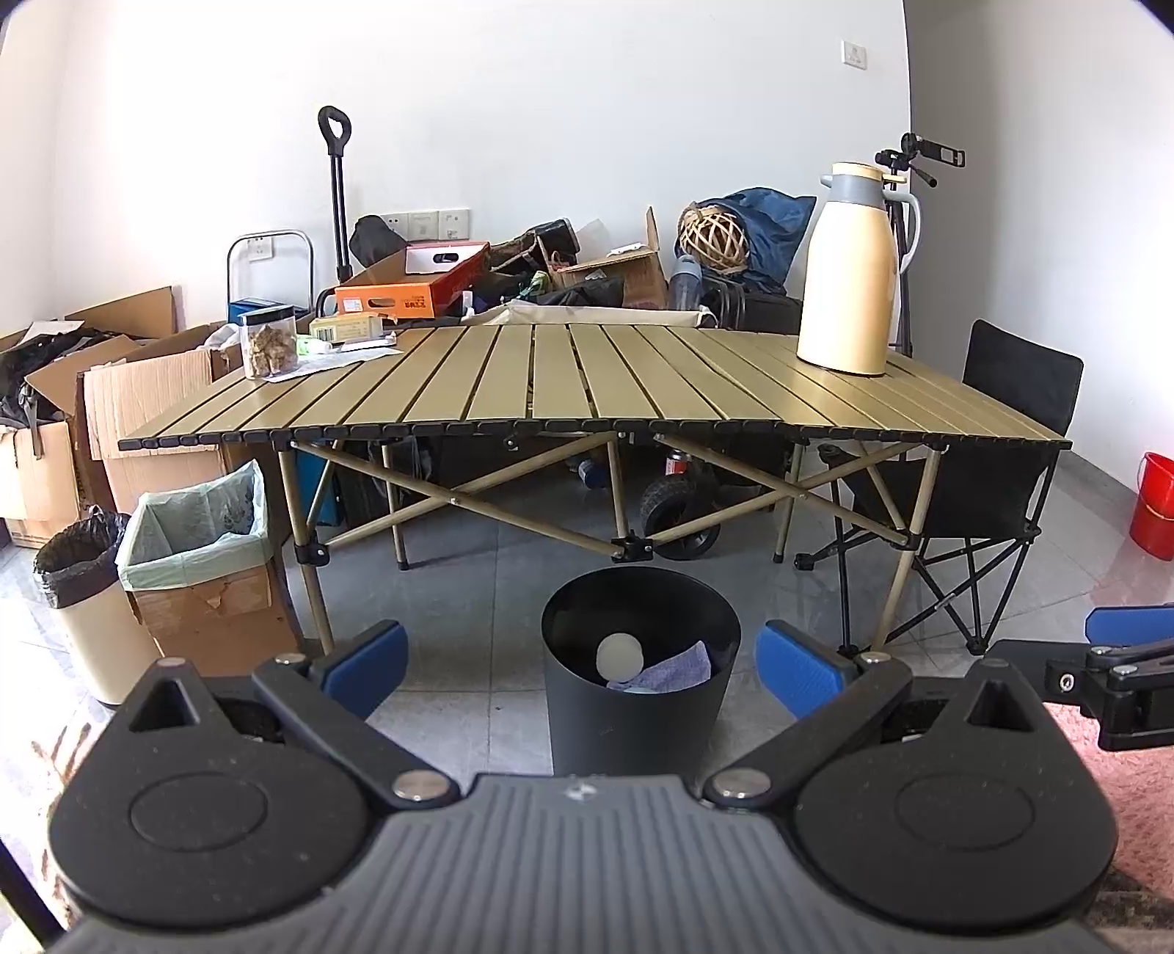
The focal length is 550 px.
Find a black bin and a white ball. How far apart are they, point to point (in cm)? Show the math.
Black bin: at (605, 730), depth ≈ 51.8 cm
White ball: at (617, 657), depth ≈ 69.2 cm
Gap in the image plane ≈ 3.3 cm
Depth gap = 69.2 - 51.8 = 17.4 cm
Distance = √(gap in the image plane² + depth gap²) = √(3.3² + 17.4²) = 17.7 cm
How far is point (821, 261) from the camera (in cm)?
69.1
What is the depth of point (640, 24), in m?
1.140
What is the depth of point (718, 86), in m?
1.237
